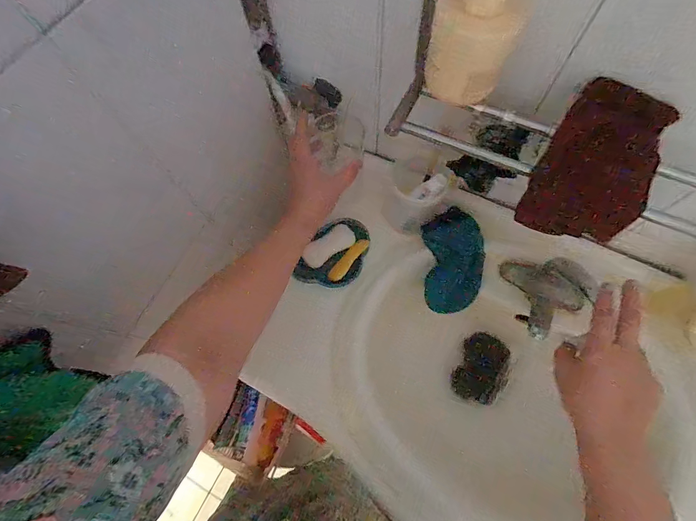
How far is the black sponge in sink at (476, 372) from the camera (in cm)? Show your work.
Endpoints: (494, 335), (470, 400)
Physical span ~ 11.5 cm
Span in pixels = sqrt((494 - 470)**2 + (400 - 335)**2) = 69 px
Focal length ~ 350 px
Depth = focal length * physical span / span in pixels = 350 * 11.5 / 69 = 58.3 cm
